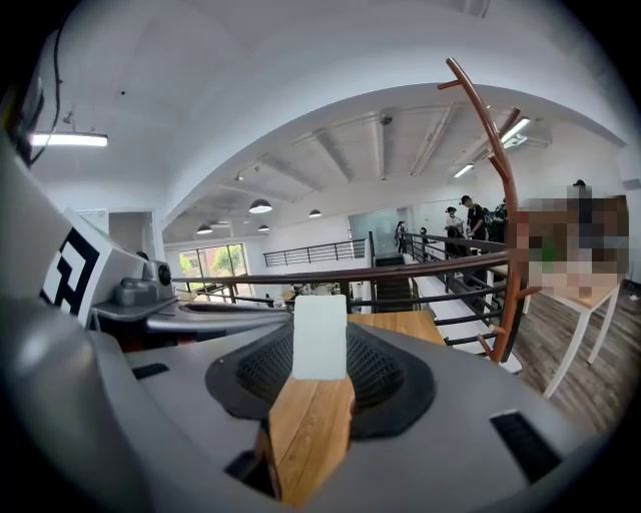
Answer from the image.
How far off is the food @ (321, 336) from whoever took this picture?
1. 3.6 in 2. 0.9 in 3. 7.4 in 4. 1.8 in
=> 1.
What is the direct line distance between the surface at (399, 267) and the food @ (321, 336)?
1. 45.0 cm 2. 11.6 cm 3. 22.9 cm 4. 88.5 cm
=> 4.
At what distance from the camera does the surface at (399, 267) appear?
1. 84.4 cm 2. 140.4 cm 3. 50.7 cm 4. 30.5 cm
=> 1.
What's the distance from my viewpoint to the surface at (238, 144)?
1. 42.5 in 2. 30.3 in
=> 1.
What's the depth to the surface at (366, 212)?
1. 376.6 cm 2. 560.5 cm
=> 2.
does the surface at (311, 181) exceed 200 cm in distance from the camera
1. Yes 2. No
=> 1.
